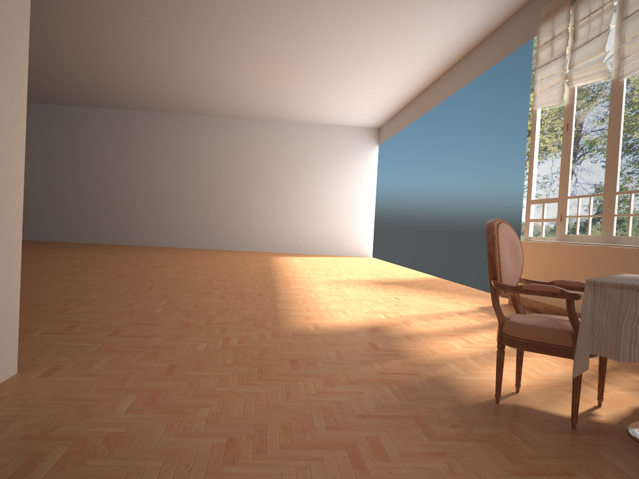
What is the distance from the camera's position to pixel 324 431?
7.40 ft

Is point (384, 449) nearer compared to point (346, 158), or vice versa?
point (384, 449)

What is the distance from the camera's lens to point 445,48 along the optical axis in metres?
9.44

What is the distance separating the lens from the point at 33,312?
4.61 metres

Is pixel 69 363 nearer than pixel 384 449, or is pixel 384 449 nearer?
pixel 384 449

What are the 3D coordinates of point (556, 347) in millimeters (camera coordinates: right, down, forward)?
(1067, 456, 2487)

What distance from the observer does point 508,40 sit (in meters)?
7.96

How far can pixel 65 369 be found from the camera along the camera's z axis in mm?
2958

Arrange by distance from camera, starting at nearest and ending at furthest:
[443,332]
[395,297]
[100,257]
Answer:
[443,332] → [395,297] → [100,257]

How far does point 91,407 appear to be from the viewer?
7.85 feet

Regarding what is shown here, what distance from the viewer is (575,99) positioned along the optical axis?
19.6 ft

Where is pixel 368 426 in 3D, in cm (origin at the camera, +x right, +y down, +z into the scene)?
(21, 76, 235)

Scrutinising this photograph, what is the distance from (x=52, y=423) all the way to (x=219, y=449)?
71 cm

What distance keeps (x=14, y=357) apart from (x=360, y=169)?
1484 cm

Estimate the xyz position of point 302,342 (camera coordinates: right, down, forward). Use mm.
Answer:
(-124, 692, 3990)

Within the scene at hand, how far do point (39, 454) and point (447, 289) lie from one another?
7.08 meters

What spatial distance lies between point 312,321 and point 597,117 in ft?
11.6

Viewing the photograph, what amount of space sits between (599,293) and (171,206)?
15.4 meters

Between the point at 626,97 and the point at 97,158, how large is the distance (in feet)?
48.1

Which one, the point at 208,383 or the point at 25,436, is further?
the point at 208,383

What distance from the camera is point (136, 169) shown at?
16415 millimetres

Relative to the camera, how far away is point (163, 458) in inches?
75.8

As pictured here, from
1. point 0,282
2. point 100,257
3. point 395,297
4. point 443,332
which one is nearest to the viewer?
point 0,282
